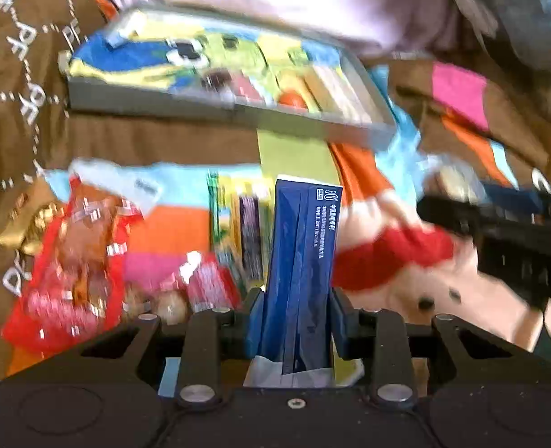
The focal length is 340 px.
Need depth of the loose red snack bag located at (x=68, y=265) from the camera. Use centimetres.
The loose red snack bag located at (x=68, y=265) sits about 19.1 centimetres away.
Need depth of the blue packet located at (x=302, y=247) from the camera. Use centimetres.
The blue packet located at (x=302, y=247) sits about 14.7 centimetres away.
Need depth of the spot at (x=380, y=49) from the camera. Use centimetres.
The spot at (x=380, y=49) sits about 51.1 centimetres away.
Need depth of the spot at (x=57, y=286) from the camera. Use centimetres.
The spot at (x=57, y=286) sits about 18.3 centimetres away.
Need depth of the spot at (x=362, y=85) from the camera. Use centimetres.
The spot at (x=362, y=85) sits about 43.1 centimetres away.
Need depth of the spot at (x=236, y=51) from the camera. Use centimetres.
The spot at (x=236, y=51) sits about 42.7 centimetres away.
